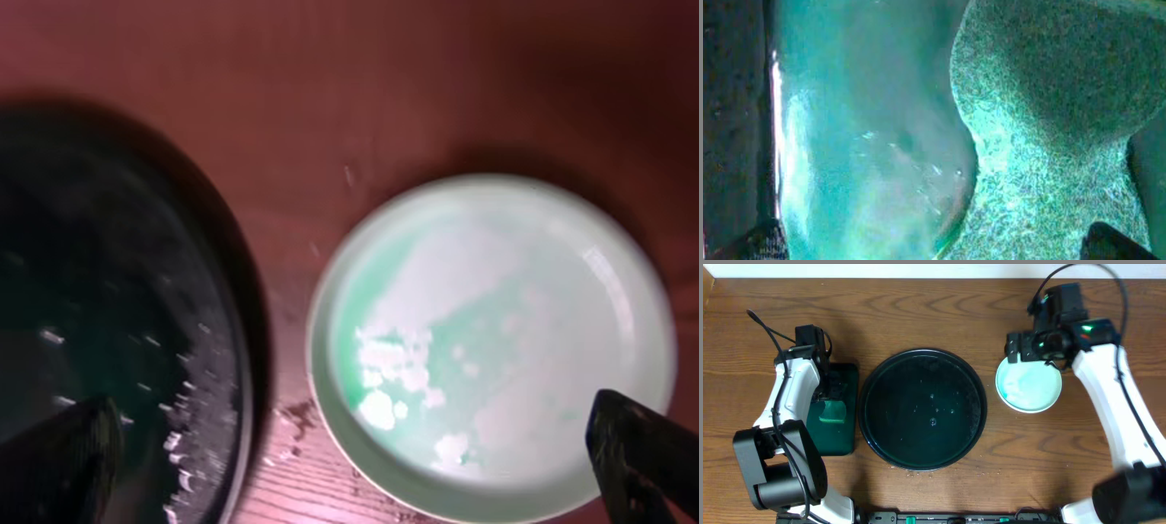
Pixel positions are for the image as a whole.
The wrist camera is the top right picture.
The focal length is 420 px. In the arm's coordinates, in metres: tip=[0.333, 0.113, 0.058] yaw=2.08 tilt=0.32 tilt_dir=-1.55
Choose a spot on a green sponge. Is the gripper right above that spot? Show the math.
Green sponge: pixel (1061, 121)
Where the gripper would land: (981, 137)
Error right in the picture: about 0.026 m
Error up in the picture: about 0.021 m
Picture right, in the arm's axes = (cos(yaw), sin(yaw)) = (cos(2.08), sin(2.08)) = (-0.487, 0.873)
Picture up, in the arm's axes = (-sin(yaw), cos(yaw)) = (-0.873, -0.487)
Move = error right * picture right + error up * picture up = 0.026 * (-0.487, 0.873) + 0.021 * (-0.873, -0.487) = (-0.031, 0.012) m
New position = tip + move = (0.333, 0.113) + (-0.031, 0.012) = (0.302, 0.125) m
Distance to move = sqrt((-0.031)^2 + 0.012^2) = 0.033 m
Lined up (within 0.02 m)? 0.033 >= 0.02, so no
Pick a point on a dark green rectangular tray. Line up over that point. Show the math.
Dark green rectangular tray: pixel (842, 56)
Where the gripper would land: (981, 137)
Error right in the picture: about -0.054 m
Error up in the picture: about 0.027 m
Picture right, in the arm's axes = (cos(yaw), sin(yaw)) = (cos(2.08), sin(2.08)) = (-0.487, 0.873)
Picture up, in the arm's axes = (-sin(yaw), cos(yaw)) = (-0.873, -0.487)
Move = error right * picture right + error up * picture up = -0.054 * (-0.487, 0.873) + 0.027 * (-0.873, -0.487) = (0.003, -0.060) m
New position = tip + move = (0.333, 0.113) + (0.003, -0.060) = (0.336, 0.053) m
Distance to move = sqrt(0.003^2 + (-0.060)^2) = 0.060 m
Lined up before moving (within 0.02 m)? 0.060 >= 0.02, so no
